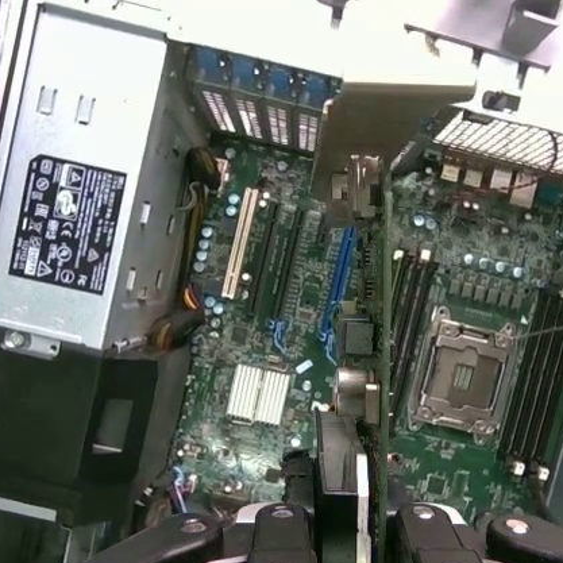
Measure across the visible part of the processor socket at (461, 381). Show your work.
Actual size ≈ 8.2 cm
Edges: (452, 427), (472, 327)
Size in the image = √((472 − 452)² + (427 − 327)²) = 102 px
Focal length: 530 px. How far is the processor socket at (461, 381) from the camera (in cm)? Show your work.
Depth = focal length × actual size / size in the image = 530 × 8.2 / 102 = 42.6 cm
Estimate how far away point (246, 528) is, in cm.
11.0
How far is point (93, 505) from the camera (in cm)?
29.7
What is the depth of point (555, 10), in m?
0.393
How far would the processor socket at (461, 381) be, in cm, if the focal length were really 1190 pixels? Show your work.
Depth = focal length × actual size / size in the image = 1190 × 8.2 / 102 = 95.7 cm
